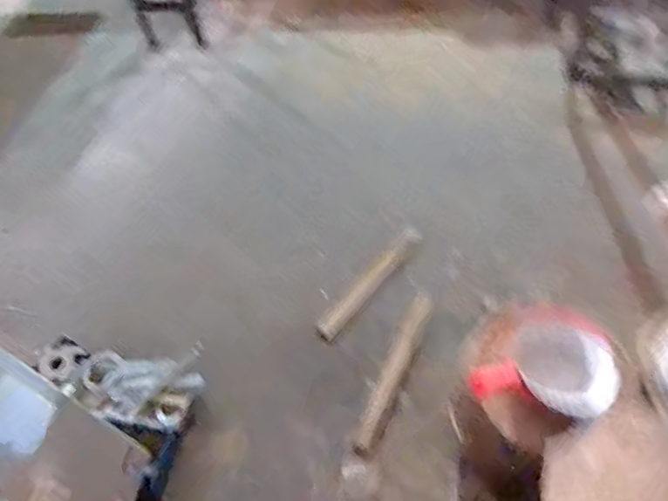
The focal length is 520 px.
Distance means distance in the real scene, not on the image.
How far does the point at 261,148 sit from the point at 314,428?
131.0 centimetres

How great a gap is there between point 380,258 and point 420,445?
0.574m

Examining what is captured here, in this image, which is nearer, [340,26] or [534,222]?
[534,222]

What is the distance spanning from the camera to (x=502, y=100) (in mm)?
1846

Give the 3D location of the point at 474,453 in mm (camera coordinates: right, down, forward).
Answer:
(341, 490, 1266)

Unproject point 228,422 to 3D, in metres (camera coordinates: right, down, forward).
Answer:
(-0.294, 0.478, 1.455)

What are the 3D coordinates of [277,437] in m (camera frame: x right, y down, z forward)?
(-0.155, 0.514, 1.440)

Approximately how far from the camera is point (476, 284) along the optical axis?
157.2cm

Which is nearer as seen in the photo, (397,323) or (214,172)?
(397,323)

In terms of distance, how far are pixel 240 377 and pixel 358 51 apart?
151.9cm

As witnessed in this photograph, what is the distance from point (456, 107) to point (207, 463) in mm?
1450

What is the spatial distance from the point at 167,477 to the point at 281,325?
1.642 ft

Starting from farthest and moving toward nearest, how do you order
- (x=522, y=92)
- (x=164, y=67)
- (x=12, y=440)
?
1. (x=164, y=67)
2. (x=522, y=92)
3. (x=12, y=440)

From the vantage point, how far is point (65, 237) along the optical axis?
198.8 cm

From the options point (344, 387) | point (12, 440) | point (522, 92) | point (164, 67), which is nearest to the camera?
point (12, 440)

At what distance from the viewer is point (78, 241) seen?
201.5 cm

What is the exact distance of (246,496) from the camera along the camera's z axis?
54.21 inches

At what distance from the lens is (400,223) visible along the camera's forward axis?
172.4cm

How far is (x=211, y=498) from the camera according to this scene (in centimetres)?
137.8

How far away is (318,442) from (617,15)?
2072 millimetres

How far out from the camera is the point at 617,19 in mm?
2161

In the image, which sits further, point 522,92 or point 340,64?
point 340,64

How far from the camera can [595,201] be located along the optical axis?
1579mm
